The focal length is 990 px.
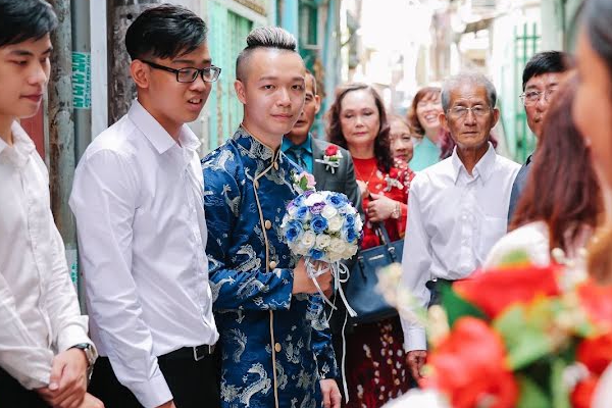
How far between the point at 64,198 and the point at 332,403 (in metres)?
1.75

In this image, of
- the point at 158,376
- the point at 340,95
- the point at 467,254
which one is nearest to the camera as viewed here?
the point at 158,376

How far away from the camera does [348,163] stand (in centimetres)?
548

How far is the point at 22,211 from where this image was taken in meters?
3.19

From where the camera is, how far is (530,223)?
2661mm

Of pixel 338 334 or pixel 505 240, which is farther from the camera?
pixel 338 334

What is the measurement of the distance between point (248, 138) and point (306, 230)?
50cm

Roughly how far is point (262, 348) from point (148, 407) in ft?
2.12

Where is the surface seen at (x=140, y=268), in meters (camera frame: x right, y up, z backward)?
(-0.63, -0.25, -3.75)

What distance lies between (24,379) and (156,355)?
29.1 inches

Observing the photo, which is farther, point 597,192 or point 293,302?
point 293,302

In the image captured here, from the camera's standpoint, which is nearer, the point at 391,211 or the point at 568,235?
the point at 568,235

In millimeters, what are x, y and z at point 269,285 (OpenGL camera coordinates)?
(-147, -330, -4019)

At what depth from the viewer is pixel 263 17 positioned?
12.4 meters

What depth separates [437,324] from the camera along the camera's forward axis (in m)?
1.63

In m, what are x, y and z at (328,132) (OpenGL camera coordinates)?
(0.15, 0.46, -6.32)

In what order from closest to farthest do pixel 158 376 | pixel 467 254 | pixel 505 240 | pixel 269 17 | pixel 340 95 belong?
pixel 505 240
pixel 158 376
pixel 467 254
pixel 340 95
pixel 269 17

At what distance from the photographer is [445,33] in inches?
1585

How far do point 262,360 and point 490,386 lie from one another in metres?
2.74

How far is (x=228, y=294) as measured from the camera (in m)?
4.00

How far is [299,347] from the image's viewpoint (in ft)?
13.9

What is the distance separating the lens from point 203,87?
3.93 m

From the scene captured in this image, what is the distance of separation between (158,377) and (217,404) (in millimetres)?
501
